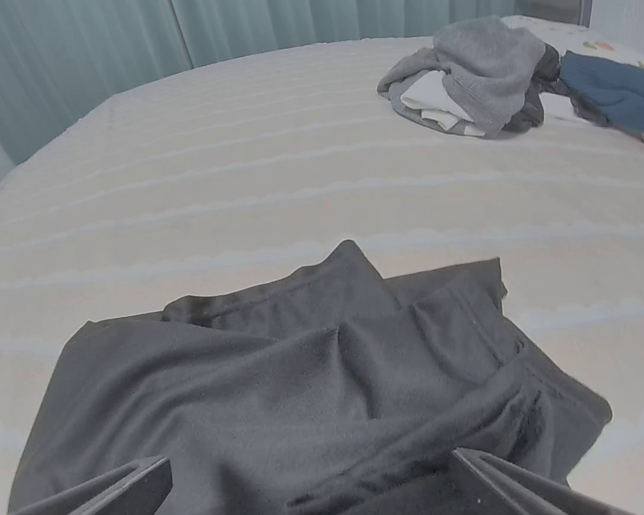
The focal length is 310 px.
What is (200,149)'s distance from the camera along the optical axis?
39.4 cm

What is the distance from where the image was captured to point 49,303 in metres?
0.220

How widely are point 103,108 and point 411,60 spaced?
109.8 cm

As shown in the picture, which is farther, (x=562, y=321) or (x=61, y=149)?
(x=61, y=149)

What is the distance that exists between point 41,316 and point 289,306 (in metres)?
0.238

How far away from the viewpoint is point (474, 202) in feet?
0.799

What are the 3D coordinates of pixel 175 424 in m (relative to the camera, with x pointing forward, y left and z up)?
(0.123, 0.071, -0.079)

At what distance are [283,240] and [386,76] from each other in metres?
0.369

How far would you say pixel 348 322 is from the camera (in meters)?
0.161

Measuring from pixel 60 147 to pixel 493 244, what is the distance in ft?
3.305

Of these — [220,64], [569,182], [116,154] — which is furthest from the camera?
[220,64]

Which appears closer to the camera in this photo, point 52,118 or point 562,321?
point 562,321

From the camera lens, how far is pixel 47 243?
299 mm

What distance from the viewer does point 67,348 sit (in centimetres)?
16.1

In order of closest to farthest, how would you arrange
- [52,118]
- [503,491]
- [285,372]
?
1. [503,491]
2. [285,372]
3. [52,118]

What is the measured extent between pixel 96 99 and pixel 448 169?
1941 mm

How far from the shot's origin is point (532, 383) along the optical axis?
12.1 centimetres

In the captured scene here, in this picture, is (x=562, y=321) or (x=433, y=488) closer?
(x=433, y=488)

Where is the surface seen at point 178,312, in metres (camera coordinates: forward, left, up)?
(0.163, 0.083, -0.030)

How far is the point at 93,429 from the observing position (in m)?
0.122

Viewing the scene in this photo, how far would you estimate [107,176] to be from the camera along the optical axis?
39.9 cm

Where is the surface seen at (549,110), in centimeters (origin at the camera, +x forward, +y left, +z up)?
(38.2, -33.6, 22.9)

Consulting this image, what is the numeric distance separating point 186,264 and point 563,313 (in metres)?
0.267
